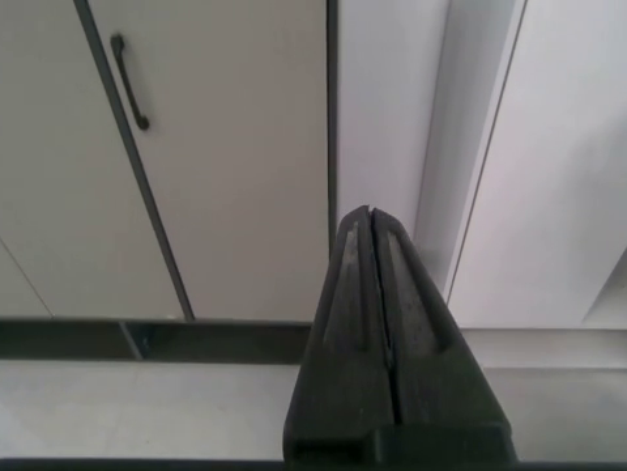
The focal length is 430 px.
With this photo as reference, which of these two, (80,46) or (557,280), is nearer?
(80,46)

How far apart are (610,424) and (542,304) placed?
258 mm

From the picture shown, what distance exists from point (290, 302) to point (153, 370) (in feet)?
1.054

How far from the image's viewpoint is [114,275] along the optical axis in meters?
0.649

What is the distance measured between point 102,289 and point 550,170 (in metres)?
0.650

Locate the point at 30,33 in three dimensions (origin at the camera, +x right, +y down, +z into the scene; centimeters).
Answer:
(-27.6, -19.7, 43.2)

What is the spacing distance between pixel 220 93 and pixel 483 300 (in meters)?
0.477

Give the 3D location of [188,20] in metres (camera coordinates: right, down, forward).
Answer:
(-0.119, -0.206, 0.418)

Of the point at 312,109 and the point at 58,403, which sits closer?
the point at 312,109

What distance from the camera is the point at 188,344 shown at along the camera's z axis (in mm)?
810

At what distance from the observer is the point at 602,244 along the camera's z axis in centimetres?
56.2

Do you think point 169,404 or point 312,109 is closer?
point 312,109

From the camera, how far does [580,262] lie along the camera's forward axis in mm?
585

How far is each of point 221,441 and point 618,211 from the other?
26.57 inches

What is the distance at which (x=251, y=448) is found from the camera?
2.250ft

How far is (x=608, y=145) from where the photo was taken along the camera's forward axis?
18.51 inches

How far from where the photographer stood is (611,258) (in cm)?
58.2

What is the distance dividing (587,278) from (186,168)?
58.0cm

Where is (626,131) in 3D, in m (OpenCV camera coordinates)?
(0.350, -0.116, 0.457)

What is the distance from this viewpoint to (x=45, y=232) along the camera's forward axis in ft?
1.964

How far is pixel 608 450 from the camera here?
65.4cm
